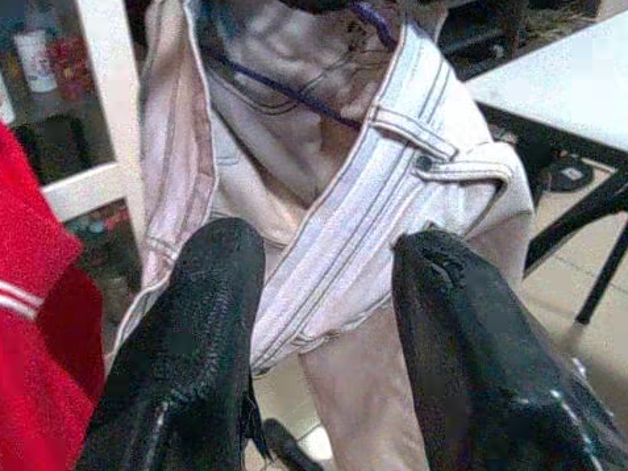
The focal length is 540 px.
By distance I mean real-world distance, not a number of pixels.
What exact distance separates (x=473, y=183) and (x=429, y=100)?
4.7 cm

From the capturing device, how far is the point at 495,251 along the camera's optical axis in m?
0.344

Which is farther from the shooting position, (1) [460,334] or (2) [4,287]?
(2) [4,287]

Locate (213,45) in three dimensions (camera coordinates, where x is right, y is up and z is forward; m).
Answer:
(-0.068, 0.130, 0.357)

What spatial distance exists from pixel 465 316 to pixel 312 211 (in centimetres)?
19.0

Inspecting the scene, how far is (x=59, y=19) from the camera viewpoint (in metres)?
0.718

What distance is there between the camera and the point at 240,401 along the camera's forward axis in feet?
0.245

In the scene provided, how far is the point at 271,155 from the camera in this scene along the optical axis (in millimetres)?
366

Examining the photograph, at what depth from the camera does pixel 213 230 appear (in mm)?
90

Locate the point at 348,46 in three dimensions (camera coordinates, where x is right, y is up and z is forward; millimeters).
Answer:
(22, 120, 338)

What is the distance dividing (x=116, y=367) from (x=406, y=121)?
21.7cm

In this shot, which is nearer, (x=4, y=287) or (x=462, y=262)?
(x=462, y=262)

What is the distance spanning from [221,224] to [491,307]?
45mm

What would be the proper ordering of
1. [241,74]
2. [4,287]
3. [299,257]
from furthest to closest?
[241,74] → [299,257] → [4,287]

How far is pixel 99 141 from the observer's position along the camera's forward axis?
81.0 cm

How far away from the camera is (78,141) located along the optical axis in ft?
2.665

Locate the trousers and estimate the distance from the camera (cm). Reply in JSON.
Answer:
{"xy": [382, 195], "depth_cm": 26.4}

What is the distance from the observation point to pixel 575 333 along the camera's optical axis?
1.251 m
